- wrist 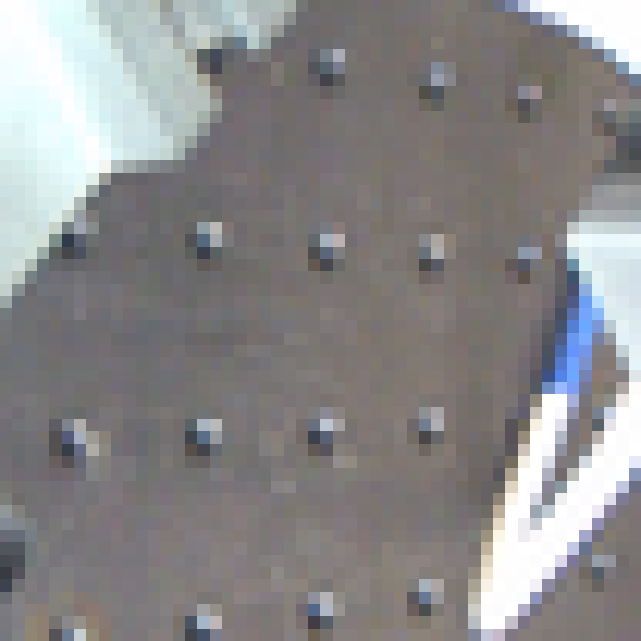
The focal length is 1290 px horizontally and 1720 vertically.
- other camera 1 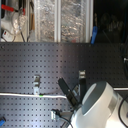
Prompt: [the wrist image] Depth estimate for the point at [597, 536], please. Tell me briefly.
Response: I'd say 11.0 in.

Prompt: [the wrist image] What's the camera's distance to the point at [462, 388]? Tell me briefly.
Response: About 10.0 in from the camera.

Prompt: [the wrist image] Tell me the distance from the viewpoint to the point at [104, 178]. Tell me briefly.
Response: The point at [104, 178] sits about 8.2 in away.

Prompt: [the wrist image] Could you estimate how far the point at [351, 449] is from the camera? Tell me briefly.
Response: The point at [351, 449] sits about 9.4 in away.

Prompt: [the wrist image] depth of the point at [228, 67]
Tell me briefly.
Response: About 8.7 in from the camera.

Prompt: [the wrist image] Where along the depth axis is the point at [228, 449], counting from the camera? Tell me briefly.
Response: Roughly 8.8 in.

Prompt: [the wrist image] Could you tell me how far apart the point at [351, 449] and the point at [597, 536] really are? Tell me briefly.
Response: Estimated: 2.8 in.

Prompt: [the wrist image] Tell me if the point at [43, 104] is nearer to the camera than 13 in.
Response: yes

